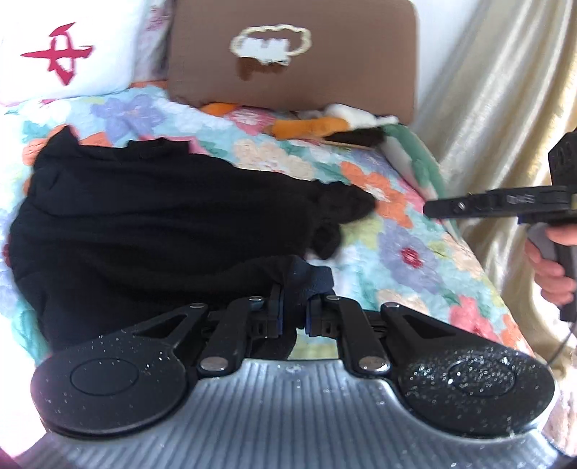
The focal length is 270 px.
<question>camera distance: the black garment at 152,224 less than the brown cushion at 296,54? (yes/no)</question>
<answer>yes</answer>
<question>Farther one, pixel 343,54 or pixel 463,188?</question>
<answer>pixel 463,188</answer>
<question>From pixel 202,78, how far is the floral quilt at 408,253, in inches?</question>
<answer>20.0 inches</answer>
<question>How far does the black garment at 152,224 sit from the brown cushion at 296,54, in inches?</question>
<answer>17.1 inches</answer>
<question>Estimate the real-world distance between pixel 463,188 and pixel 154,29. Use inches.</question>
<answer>41.4 inches</answer>
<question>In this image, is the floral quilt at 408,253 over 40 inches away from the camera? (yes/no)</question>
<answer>no</answer>
